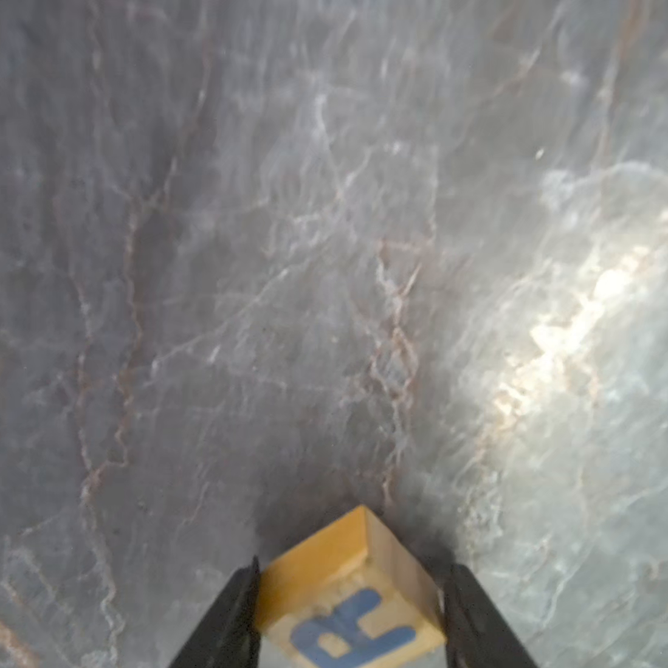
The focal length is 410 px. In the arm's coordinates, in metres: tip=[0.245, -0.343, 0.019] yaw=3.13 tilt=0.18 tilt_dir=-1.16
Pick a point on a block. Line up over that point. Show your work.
Block: pixel (347, 599)
Spot straight below the gripper: (342, 591)
Offset right in the image ≈ 0.002 m
Offset up in the image ≈ 0.008 m
Image right, in the arm's axes = (cos(yaw), sin(yaw)) = (cos(3.13), sin(3.13)) = (-1.000, 0.012)
Image up, in the arm's axes = (-sin(yaw), cos(yaw)) = (-0.012, -1.000)
Move = offset right · image right + offset up · image up = 0.002 · (-1.000, 0.012) + 0.008 · (-0.012, -1.000) = (-0.002, -0.008) m
Goal = tip + move = (0.245, -0.343) + (-0.002, -0.008) = (0.243, -0.351) m
Distance to move = √((-0.002)² + (-0.008)²) = 0.008 m
Already lined up (within 0.02 m)? 0.008 < 0.02, so yes
